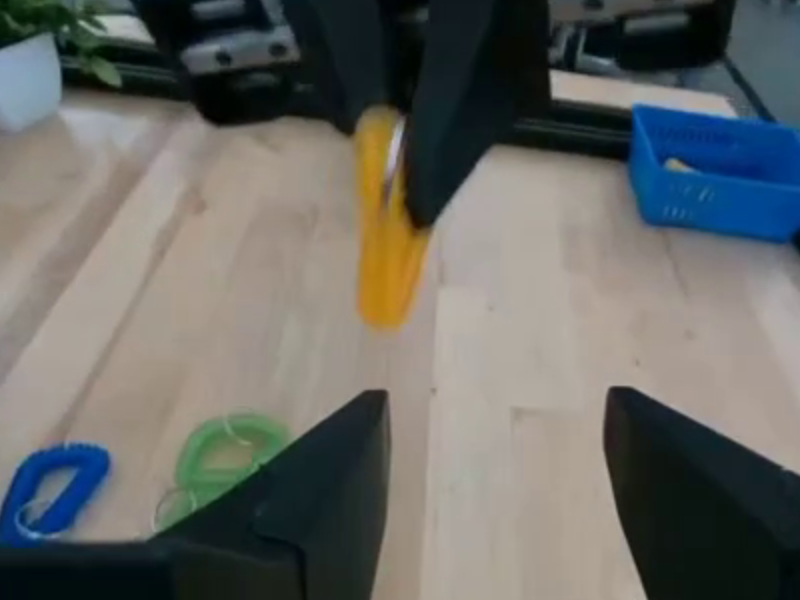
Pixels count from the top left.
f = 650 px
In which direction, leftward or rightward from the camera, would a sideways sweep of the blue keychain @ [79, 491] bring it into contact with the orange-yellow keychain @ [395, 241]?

rightward

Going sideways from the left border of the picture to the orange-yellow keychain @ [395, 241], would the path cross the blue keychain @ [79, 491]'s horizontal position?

yes

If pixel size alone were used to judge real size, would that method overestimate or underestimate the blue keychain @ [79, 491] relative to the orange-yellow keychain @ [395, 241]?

underestimate

